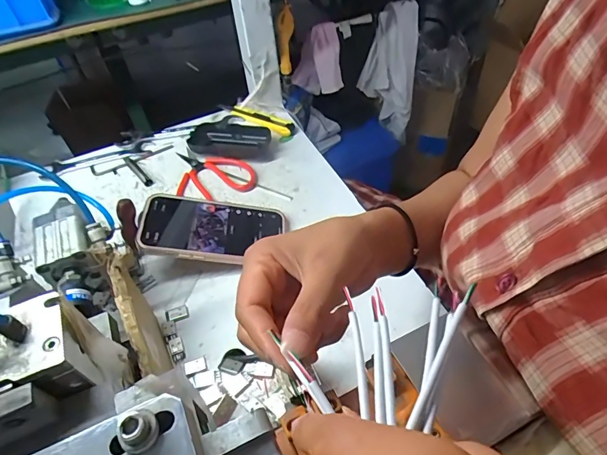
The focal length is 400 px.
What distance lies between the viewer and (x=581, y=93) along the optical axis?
201 mm

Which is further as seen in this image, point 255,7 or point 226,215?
point 255,7

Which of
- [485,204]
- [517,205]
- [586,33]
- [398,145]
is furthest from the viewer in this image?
[398,145]

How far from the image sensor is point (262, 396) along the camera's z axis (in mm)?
346

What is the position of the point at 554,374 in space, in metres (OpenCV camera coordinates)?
(0.115, 0.068, 0.185)

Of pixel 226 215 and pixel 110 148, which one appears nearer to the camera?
pixel 226 215

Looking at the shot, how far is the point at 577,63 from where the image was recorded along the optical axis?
20.0 centimetres

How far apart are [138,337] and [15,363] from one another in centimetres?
10.5

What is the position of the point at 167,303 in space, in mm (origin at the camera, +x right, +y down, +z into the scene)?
(-139, 78, 412)

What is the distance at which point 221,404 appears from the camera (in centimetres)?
34.0

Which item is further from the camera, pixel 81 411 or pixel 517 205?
pixel 517 205

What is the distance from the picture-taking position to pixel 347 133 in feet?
3.681

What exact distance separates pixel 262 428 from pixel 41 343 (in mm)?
109

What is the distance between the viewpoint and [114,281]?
311mm

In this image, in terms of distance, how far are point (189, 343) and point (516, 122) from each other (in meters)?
0.323

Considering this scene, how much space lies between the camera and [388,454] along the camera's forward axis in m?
0.116

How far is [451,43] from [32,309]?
1212 millimetres

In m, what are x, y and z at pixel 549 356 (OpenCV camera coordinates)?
(0.115, 0.060, 0.189)

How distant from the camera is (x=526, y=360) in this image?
19.7cm

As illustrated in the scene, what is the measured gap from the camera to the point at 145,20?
0.569m

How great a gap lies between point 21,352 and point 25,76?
0.616 meters

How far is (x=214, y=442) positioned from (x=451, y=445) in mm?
103

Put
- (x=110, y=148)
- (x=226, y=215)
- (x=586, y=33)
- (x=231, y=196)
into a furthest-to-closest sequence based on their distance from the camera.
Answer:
(x=110, y=148)
(x=231, y=196)
(x=226, y=215)
(x=586, y=33)
